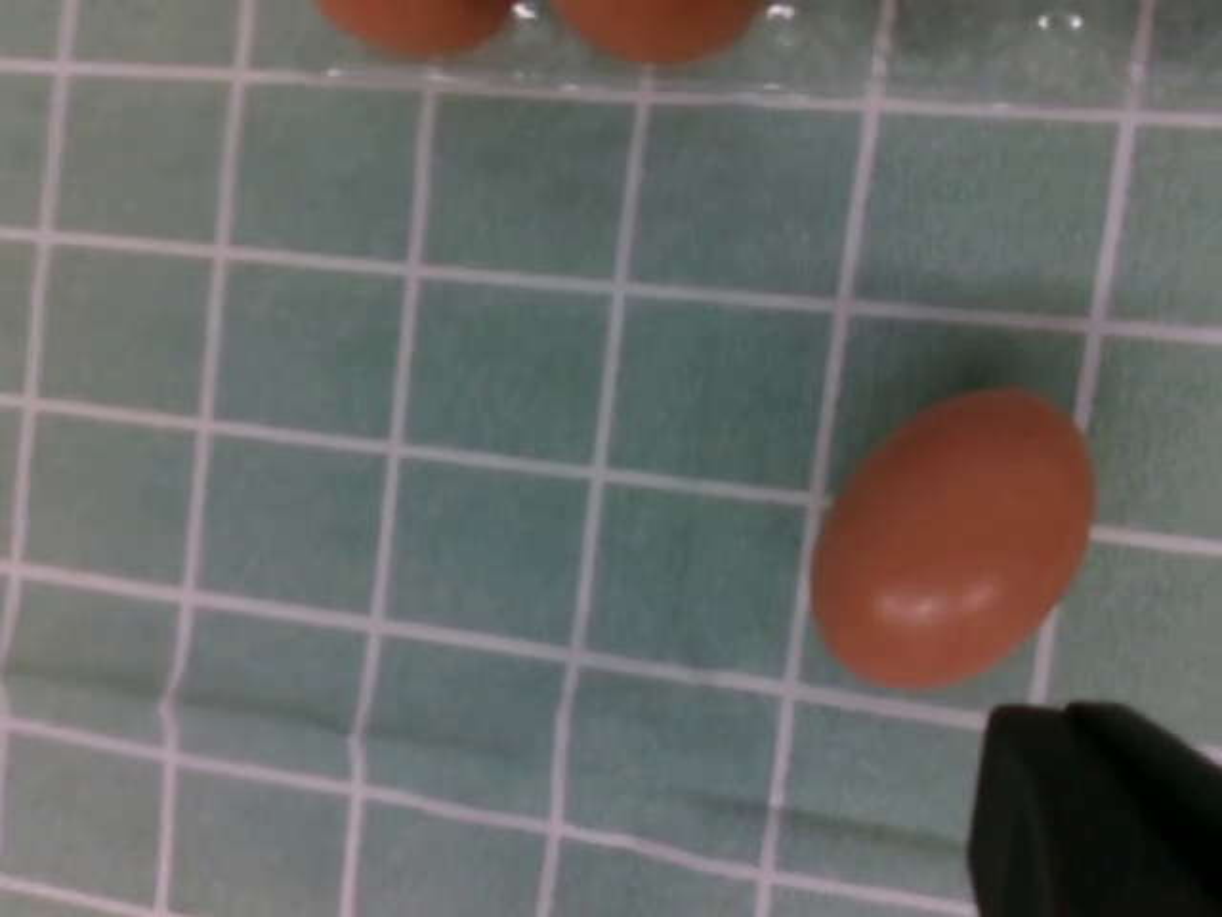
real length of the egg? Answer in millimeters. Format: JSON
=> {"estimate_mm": 65}
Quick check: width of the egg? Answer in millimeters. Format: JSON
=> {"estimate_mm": 46}
